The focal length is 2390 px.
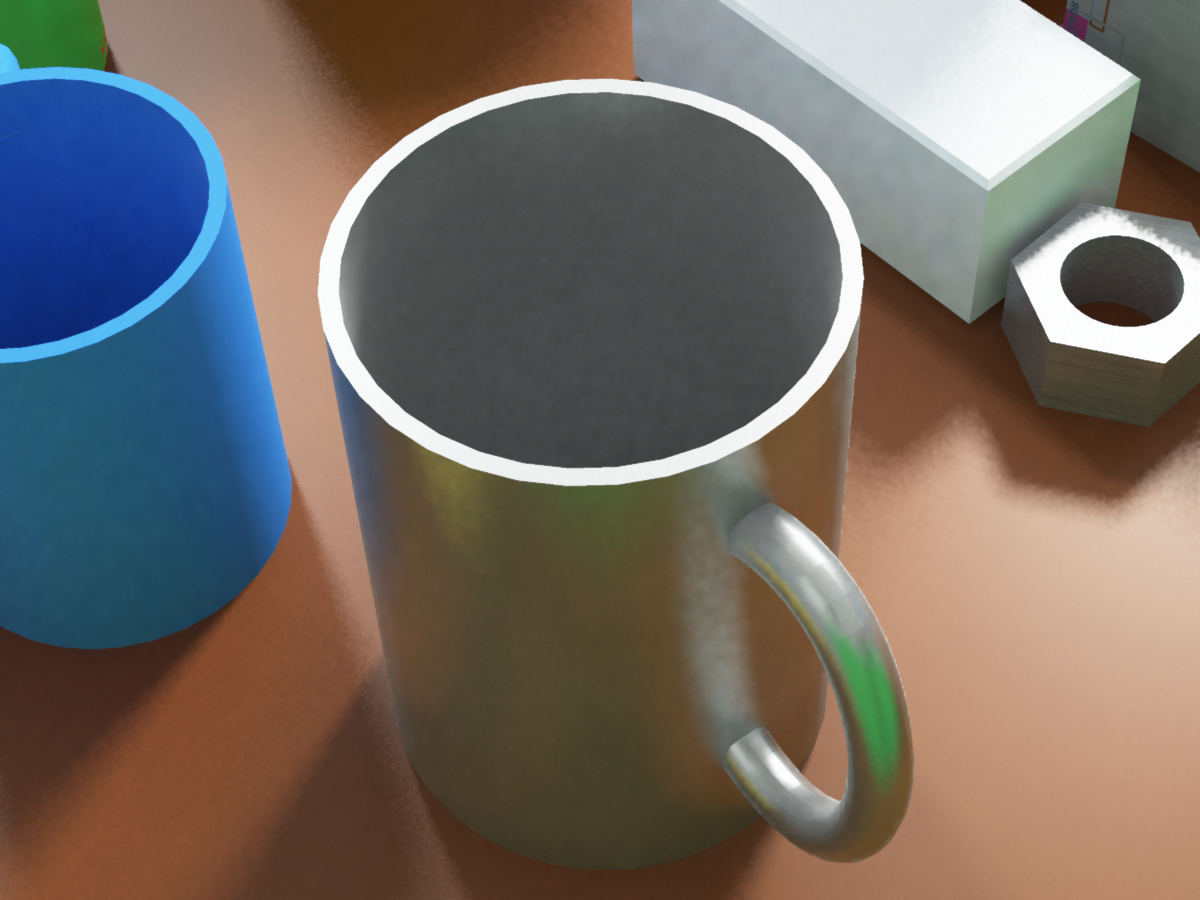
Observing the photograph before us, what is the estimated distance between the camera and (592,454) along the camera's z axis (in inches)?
17.94

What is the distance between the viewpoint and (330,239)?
363mm

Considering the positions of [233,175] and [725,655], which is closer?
[725,655]

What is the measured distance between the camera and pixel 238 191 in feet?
1.73

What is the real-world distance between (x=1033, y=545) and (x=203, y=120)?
0.21 m

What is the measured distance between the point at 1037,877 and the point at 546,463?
0.12m

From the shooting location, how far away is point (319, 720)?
1.454 feet

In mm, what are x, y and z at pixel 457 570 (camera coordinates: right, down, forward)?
(-21, 18, 359)

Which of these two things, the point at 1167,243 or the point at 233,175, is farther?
the point at 233,175

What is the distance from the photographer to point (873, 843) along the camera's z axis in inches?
14.53

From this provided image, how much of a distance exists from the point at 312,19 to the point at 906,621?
21.2 cm

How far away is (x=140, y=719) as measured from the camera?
0.44m

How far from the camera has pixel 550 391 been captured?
0.44 metres

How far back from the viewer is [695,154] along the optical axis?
1.268 feet

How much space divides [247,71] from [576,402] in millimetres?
154

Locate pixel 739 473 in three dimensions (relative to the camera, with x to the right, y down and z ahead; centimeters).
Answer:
(2.0, 0.3, 34.1)

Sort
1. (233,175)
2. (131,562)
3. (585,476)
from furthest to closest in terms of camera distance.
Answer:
(233,175)
(131,562)
(585,476)
